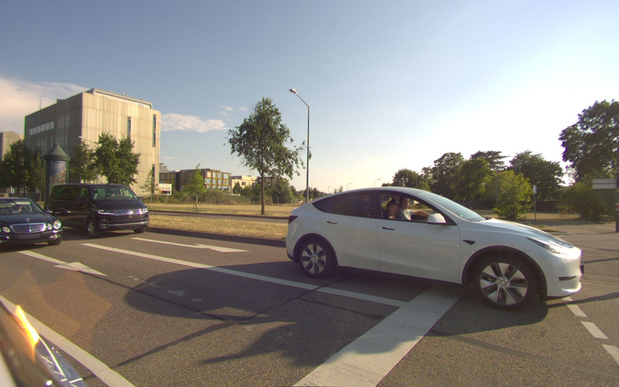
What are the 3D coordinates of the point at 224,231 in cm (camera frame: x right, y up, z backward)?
(-277, -129, -1107)

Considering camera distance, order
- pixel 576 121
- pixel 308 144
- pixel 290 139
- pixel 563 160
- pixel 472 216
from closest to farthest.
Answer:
pixel 472 216
pixel 308 144
pixel 290 139
pixel 576 121
pixel 563 160

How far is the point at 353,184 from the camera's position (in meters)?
5.67

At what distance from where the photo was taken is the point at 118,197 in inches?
470

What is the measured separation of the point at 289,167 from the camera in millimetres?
28799

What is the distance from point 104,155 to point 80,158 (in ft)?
30.8

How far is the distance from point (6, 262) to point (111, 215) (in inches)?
168

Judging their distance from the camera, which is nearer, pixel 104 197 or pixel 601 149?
pixel 104 197

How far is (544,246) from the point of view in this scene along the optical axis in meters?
4.14

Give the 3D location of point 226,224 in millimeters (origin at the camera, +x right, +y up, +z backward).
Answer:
(-3535, -1425, -14466)

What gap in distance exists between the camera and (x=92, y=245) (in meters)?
9.18

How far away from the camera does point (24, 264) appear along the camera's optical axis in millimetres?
6691

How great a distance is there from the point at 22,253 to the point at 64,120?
85324mm

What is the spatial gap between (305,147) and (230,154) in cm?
724

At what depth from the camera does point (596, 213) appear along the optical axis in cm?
2584

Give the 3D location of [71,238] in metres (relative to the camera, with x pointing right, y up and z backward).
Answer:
(-7.83, -1.50, -10.81)

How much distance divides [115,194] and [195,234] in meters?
4.32

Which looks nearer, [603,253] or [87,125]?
[603,253]

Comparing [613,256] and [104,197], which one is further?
[104,197]

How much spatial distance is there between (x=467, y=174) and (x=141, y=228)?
80.5m

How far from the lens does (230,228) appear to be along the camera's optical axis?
40.8 ft

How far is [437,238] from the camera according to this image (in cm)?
450

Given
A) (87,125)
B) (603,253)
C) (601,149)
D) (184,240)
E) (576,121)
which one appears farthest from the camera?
(87,125)
